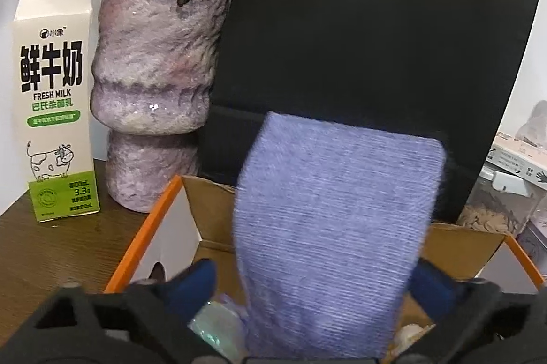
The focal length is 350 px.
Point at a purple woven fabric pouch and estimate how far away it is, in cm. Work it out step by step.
Position in the image: (333, 205)
Opposite edges: (233, 229), (416, 260)
Size in pixels = sqrt((416 - 233)**2 + (260 - 229)**2) = 186 px
Actual size ~ 7.7 cm
Distance = focal length * actual size / size in pixels = 350 * 7.7 / 186 = 14.5 cm
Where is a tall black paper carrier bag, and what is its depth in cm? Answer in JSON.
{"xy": [370, 17], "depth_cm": 25.3}
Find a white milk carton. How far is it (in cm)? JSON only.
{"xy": [55, 9], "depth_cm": 20.1}
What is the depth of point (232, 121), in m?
0.290
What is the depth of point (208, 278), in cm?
13.5
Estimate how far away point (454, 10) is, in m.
0.242
